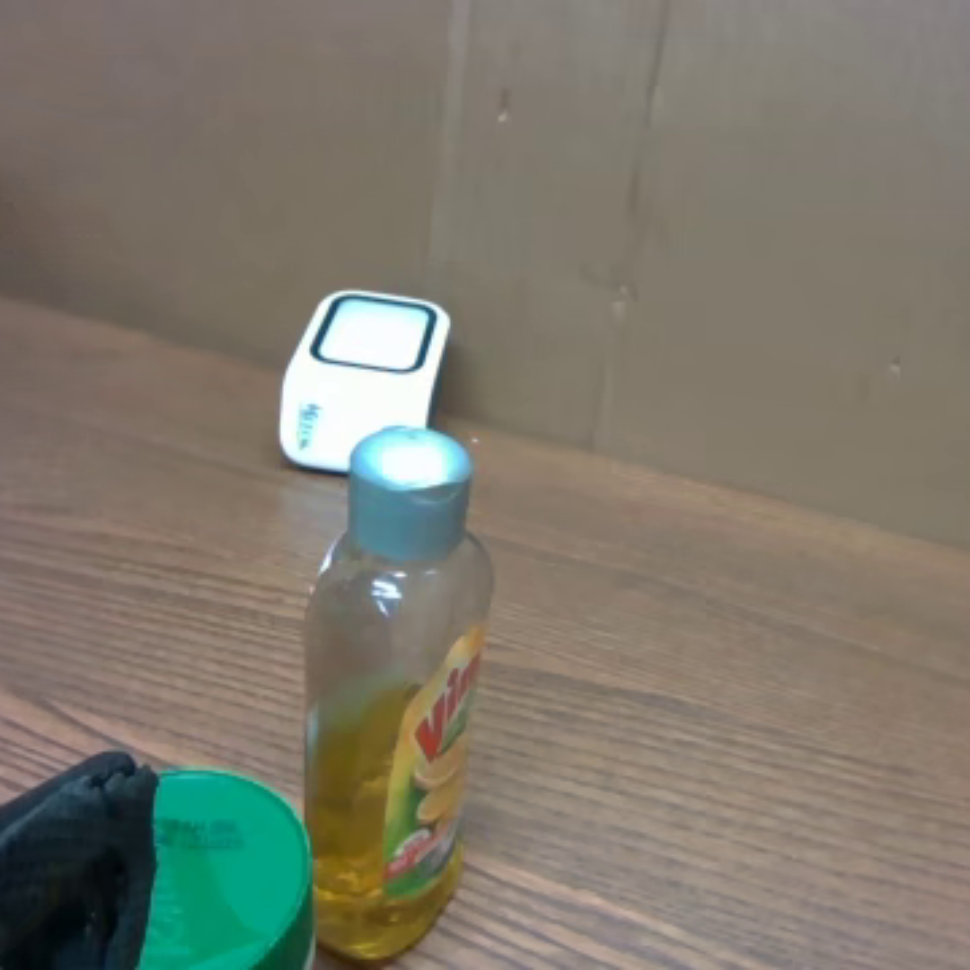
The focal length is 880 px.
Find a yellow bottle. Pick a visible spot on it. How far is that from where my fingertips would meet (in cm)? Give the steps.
Where the fingertips would meet: at (609, 802), depth ≈ 9.5 cm
Yellow bottle: at (408, 575), depth ≈ 22.3 cm
Forward = object depth - fingertip depth = 22.3 - 9.5 = 12.8 cm
Right of the fingertips ≈ -5.2 cm
Down from the fingertips ≈ -1.1 cm
Straight-line distance = sqrt(forward^2 + right^2 + down^2) = sqrt(12.8^2 + (-5.2)^2 + (-1.1)^2) = 13.9 cm
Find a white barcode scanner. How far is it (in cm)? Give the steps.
Pixel: (365, 365)
Opposite edges: (288, 364), (429, 400)
Size in the image = sqrt((429 - 288)^2 + (400 - 364)^2) = 146 px
Actual size ≈ 9.0 cm
Distance = focal length * actual size / size in the image = 880 * 9.0 / 146 = 54.2 cm
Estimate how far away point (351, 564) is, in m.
0.226
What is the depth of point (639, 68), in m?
0.555
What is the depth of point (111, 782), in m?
0.087
